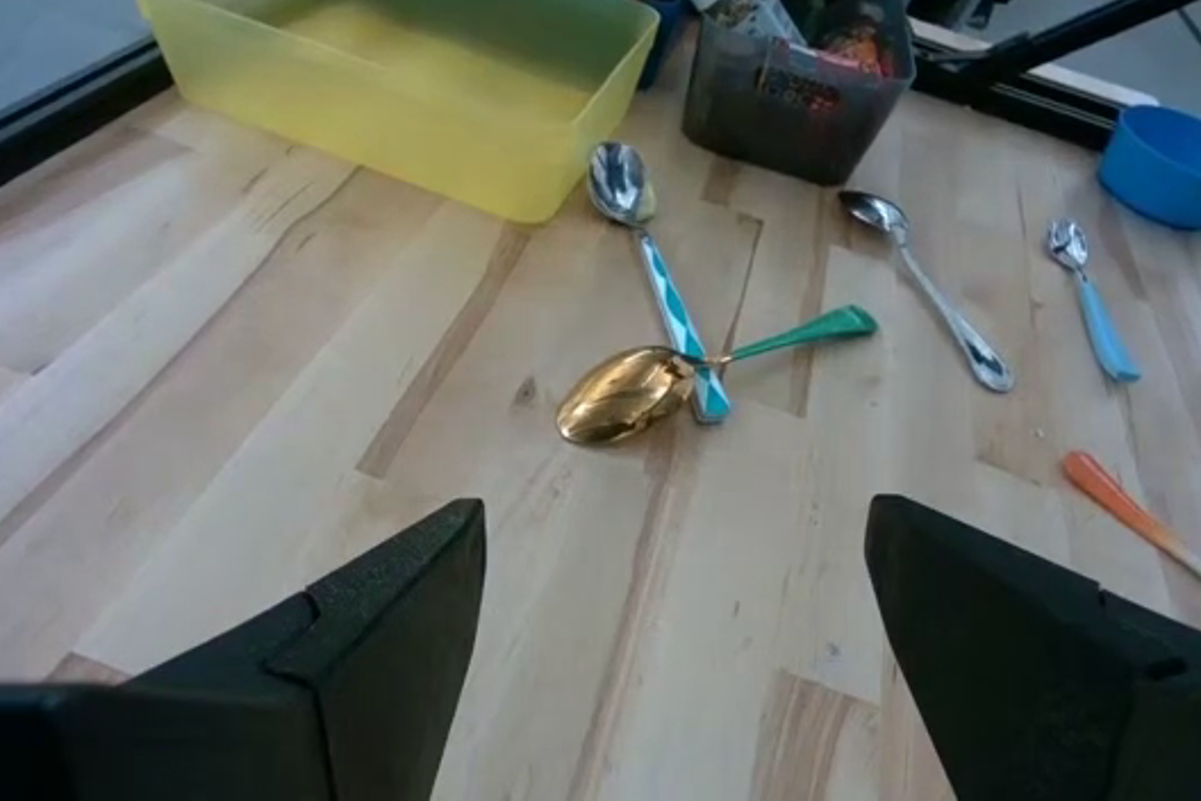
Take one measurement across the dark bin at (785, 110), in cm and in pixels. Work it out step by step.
True size ≈ 12.8 cm
Opposite edges: (697, 54), (898, 93)
Size in the image = sqrt((898 - 697)^2 + (93 - 54)^2) = 205 px
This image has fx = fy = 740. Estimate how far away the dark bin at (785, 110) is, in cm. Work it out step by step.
Distance = focal length * true size / size in the image = 740 * 12.8 / 205 = 46.2 cm
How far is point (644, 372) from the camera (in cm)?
32.7
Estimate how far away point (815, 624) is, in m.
0.286
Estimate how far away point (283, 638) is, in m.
0.065
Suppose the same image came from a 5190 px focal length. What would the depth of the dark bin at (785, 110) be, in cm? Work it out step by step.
Distance = focal length * true size / size in the image = 5190 * 12.8 / 205 = 324.1 cm
